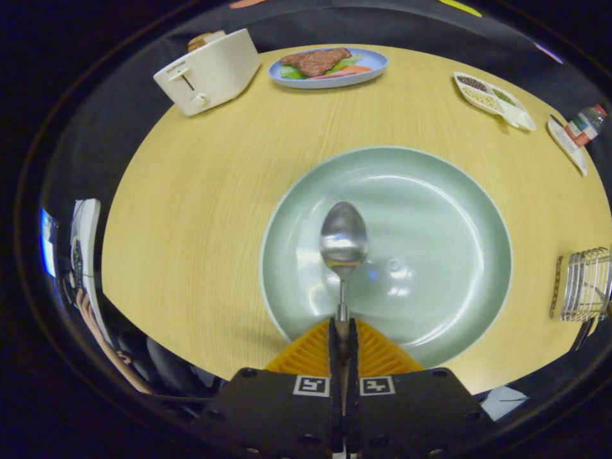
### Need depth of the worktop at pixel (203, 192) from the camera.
About 22.4 centimetres

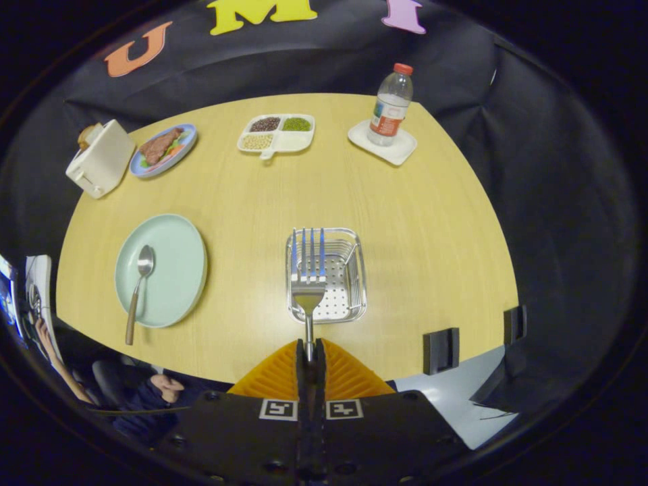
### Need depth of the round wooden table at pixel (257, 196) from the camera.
About 35.2 centimetres

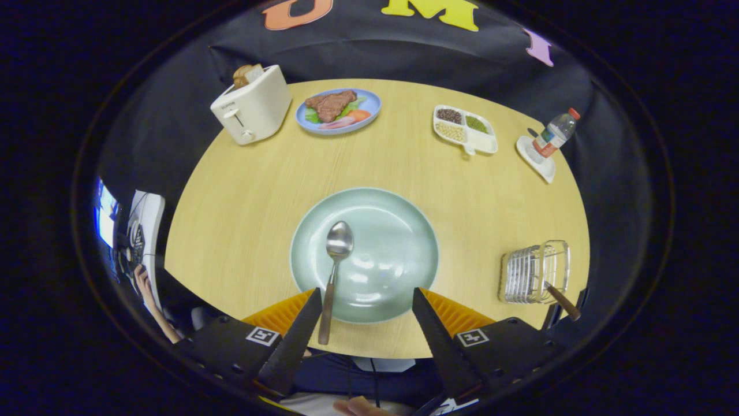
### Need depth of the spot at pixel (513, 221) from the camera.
About 28.6 centimetres

